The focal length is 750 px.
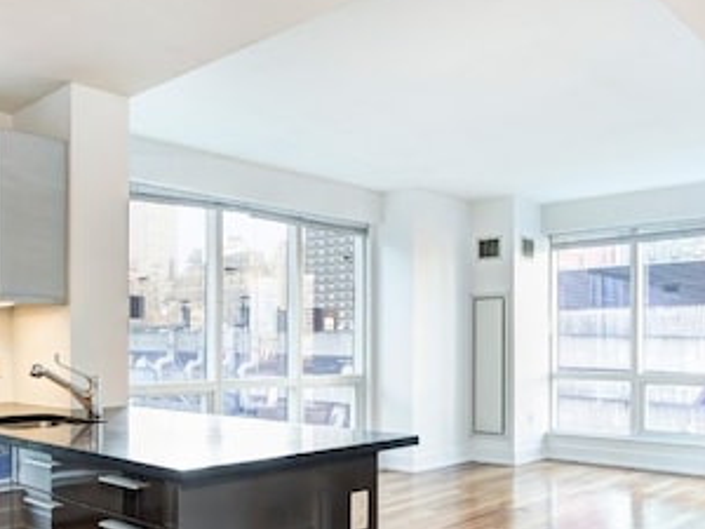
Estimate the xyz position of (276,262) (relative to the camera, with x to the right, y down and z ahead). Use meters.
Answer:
(-0.67, 0.00, 6.55)

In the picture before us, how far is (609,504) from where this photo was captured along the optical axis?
5543mm

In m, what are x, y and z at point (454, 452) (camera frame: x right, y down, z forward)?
(1.02, 1.90, 7.35)

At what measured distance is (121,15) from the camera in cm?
286

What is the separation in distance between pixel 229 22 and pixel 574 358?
604cm

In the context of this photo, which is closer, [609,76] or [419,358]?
[609,76]

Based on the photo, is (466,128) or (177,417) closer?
(177,417)

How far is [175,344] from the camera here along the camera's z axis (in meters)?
5.61

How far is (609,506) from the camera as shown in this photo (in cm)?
546

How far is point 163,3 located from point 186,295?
325 centimetres

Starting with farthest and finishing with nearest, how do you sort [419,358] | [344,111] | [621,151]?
1. [419,358]
2. [621,151]
3. [344,111]

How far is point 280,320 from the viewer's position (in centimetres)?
656

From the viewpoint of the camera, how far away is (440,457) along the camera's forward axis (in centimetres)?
716

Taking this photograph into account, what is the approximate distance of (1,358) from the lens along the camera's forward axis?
380 cm

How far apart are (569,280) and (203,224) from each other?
411 centimetres

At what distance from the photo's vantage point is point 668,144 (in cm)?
568

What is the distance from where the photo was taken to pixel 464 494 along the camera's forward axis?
581cm

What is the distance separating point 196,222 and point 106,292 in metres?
2.34

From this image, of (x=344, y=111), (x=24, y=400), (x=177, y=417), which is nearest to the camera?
(x=177, y=417)

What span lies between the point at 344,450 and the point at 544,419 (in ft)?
20.5

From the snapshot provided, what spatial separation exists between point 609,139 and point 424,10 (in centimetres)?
268

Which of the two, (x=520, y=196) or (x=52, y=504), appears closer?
(x=52, y=504)

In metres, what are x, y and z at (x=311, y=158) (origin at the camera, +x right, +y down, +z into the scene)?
(-0.33, -0.81, 6.04)
